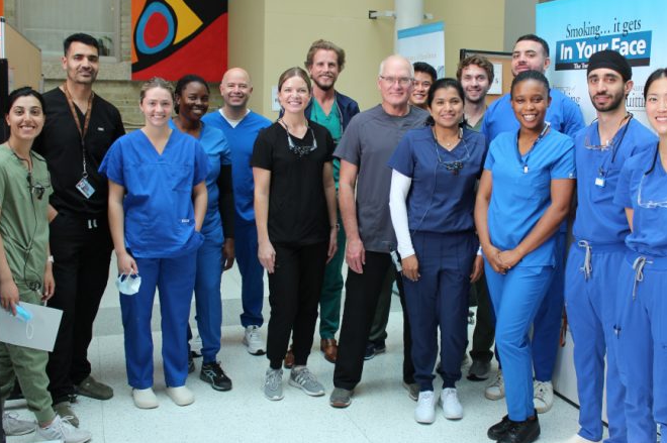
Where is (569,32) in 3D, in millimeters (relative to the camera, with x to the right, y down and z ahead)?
(1074, -860, 3431)

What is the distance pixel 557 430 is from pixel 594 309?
0.68 meters

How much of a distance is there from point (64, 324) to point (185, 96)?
1152 mm

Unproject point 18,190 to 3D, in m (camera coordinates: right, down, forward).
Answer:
(-1.10, -0.11, 2.66)

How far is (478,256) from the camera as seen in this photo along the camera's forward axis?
305 centimetres

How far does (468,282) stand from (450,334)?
0.23 metres

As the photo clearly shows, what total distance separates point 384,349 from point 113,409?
1.47 m

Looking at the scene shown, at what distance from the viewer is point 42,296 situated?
9.34 ft

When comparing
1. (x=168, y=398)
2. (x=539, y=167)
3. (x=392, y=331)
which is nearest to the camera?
(x=539, y=167)

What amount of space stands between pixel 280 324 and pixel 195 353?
829 mm

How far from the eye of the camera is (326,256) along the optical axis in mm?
3378

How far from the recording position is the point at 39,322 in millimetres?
2592

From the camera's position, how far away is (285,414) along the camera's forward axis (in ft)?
10.5

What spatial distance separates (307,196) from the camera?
3.26m

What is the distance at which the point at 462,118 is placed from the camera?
313 cm

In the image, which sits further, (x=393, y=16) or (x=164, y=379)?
(x=393, y=16)

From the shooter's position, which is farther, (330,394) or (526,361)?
(330,394)

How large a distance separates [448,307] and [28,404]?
1626mm

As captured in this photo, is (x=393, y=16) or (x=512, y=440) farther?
(x=393, y=16)

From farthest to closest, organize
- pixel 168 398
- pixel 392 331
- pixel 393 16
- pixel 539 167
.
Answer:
pixel 393 16 → pixel 392 331 → pixel 168 398 → pixel 539 167

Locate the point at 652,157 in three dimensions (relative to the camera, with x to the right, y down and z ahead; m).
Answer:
(0.99, -0.20, 2.32)

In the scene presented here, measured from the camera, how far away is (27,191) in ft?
8.87

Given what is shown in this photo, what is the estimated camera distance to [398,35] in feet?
22.1
